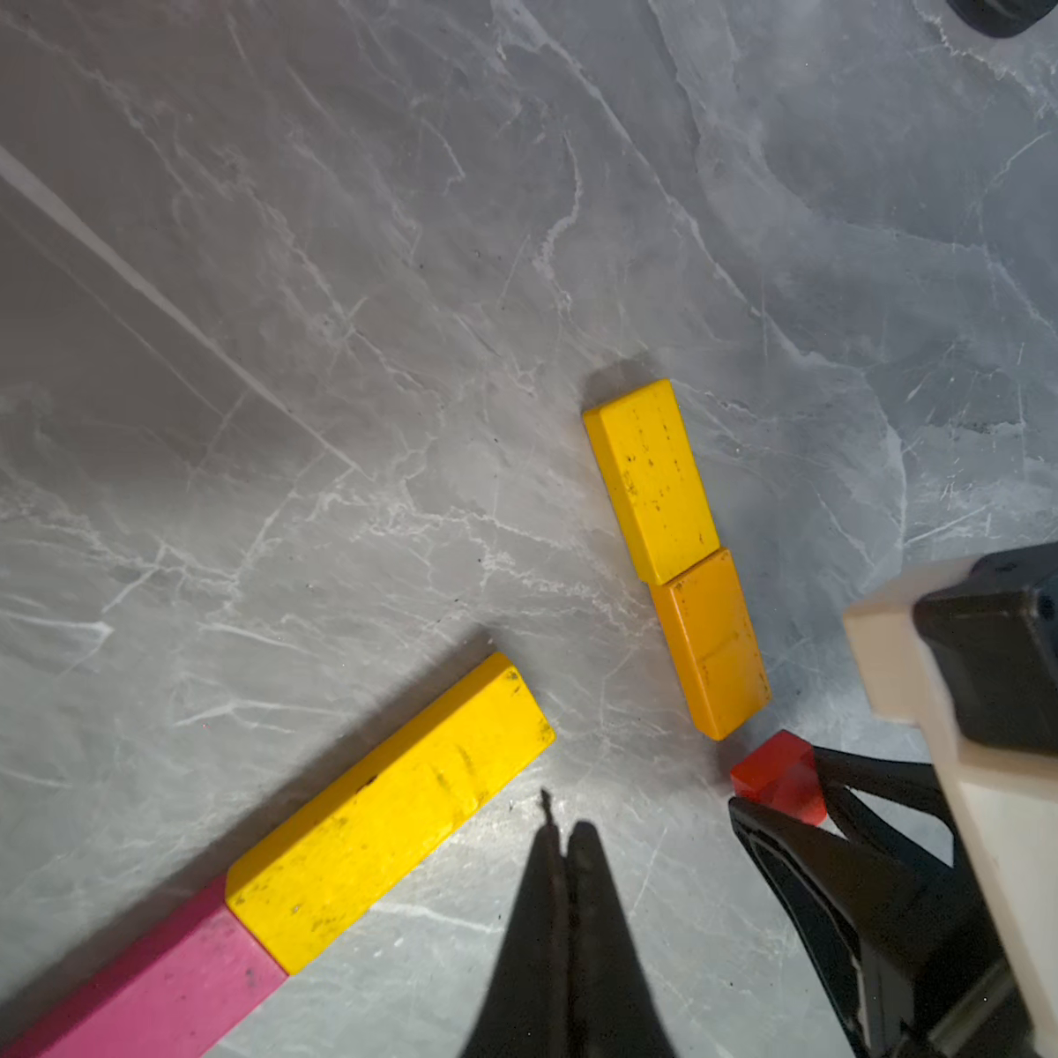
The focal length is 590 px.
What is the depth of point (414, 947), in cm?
18.8
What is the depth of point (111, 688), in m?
0.147
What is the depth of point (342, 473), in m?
0.167
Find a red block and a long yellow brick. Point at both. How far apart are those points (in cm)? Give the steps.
Red block: at (186, 982), depth ≈ 14.8 cm
Long yellow brick: at (309, 879), depth ≈ 15.9 cm
Gap across the image ≈ 3.2 cm
Depth gap = 15.9 − 14.8 = 1.1 cm
Distance = √(gap across the image² + depth gap²) = √(3.2² + 1.1²) = 3.4 cm
